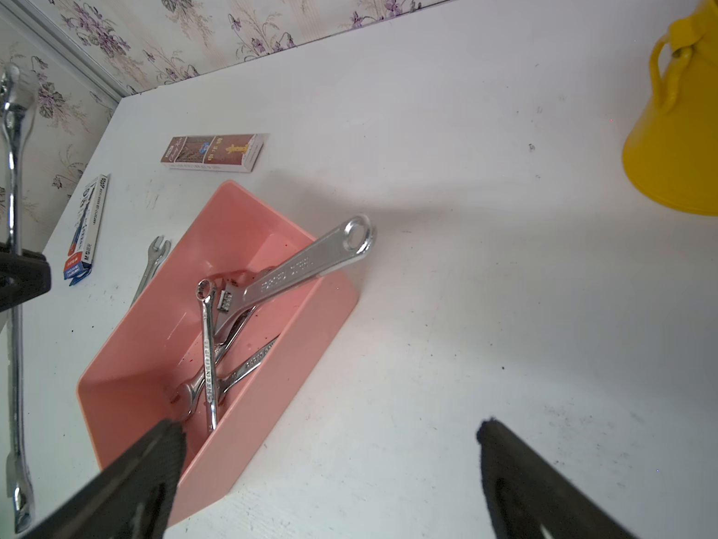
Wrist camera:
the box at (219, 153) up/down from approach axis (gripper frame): 0.7 inches up.
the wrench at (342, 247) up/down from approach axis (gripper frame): 0.3 inches up.
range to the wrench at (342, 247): 7.7 inches.
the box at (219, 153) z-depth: 17.8 inches.
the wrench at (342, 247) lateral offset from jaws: 0.5 inches right.
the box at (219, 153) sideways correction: 5.9 inches left.
